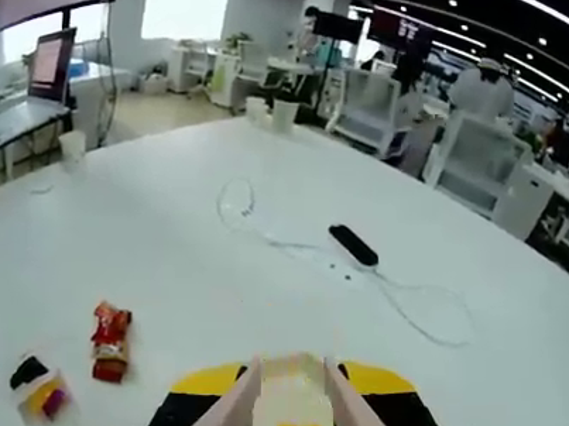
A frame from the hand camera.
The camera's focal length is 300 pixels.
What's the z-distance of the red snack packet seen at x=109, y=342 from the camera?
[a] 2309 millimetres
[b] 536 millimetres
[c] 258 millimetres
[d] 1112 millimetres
c
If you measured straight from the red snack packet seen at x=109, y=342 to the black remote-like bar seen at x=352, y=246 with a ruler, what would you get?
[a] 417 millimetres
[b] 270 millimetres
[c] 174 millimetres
a
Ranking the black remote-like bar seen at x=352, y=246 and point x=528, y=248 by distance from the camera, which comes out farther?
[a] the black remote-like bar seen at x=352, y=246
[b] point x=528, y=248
b
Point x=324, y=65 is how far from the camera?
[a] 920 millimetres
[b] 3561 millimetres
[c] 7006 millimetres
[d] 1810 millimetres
b
